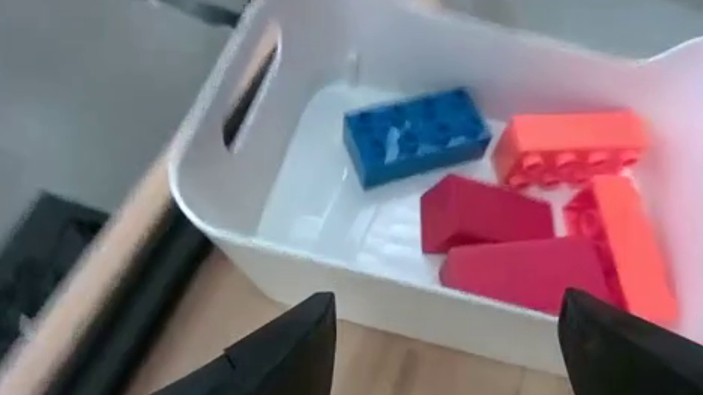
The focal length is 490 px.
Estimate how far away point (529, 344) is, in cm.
18.0
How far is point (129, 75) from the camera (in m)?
1.231
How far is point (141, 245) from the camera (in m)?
0.194
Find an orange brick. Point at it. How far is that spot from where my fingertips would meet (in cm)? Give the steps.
Where the fingertips would meet: pixel (446, 316), depth ≈ 11.0 cm
Orange brick: pixel (558, 149), depth ≈ 21.8 cm
Forward = object depth - fingertip depth = 21.8 - 11.0 = 10.8 cm
Right of the fingertips ≈ 6.1 cm
Down from the fingertips ≈ -5.6 cm
Distance = √(forward² + right² + down²) = √(10.8² + 6.1² + (-5.6)²) = 13.6 cm
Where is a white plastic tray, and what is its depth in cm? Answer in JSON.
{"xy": [317, 235], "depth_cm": 22.2}
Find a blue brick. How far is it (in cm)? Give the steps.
Pixel: (418, 135)
Edges: (349, 153), (481, 117)
Size in the image = √((481 - 349)² + (153 - 117)²) = 137 px
Real size ≈ 6.6 cm
Distance = focal length × real size / size in the image = 490 × 6.6 / 137 = 23.6 cm
